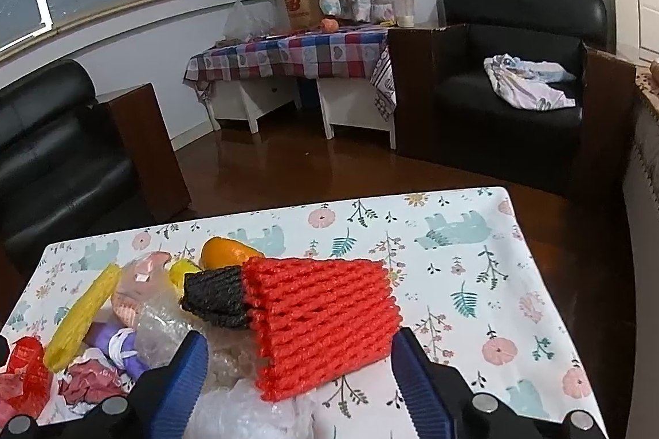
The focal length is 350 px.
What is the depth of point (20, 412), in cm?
17.5
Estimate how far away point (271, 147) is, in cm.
174.3
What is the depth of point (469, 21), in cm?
124.2
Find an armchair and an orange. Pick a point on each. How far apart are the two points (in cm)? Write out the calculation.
Armchair: pixel (451, 119), depth ≈ 112.6 cm
Orange: pixel (219, 253), depth ≈ 26.9 cm
Difference in the image plane ≈ 75.7 cm
Depth difference = 112.6 - 26.9 = 85.7 cm
Distance = √(difference in the image plane² + depth difference²) = √(75.7² + 85.7²) = 114.3 cm
